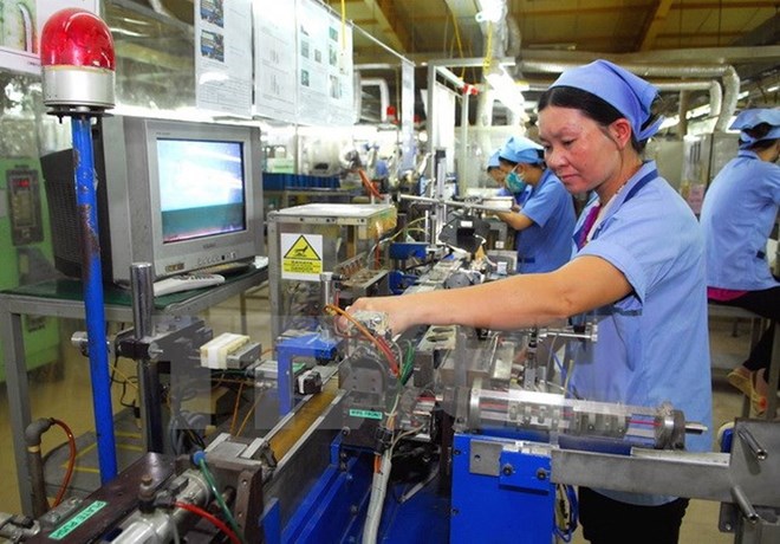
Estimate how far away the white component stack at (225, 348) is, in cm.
92.7
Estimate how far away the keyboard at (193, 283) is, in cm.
150.9
